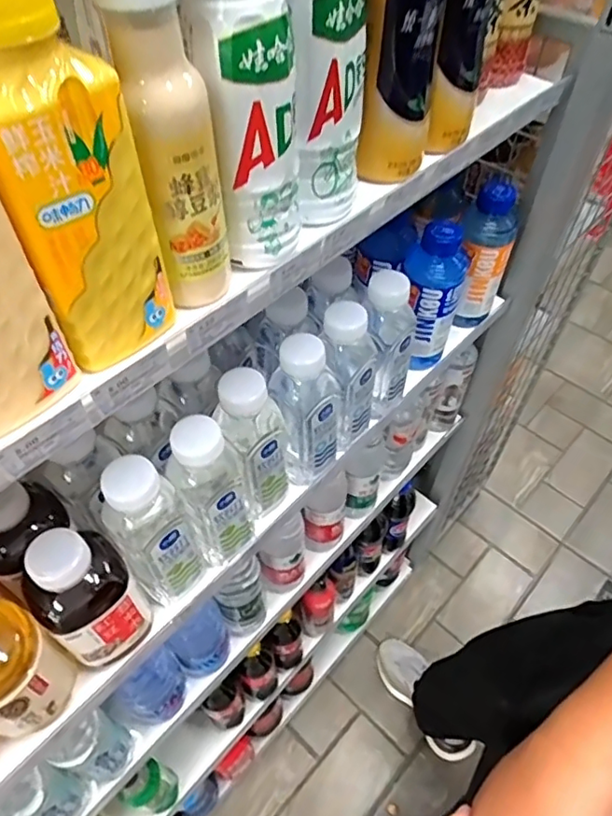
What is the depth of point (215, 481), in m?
0.45
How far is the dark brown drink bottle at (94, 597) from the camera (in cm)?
43.6
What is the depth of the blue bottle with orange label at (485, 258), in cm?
68.8
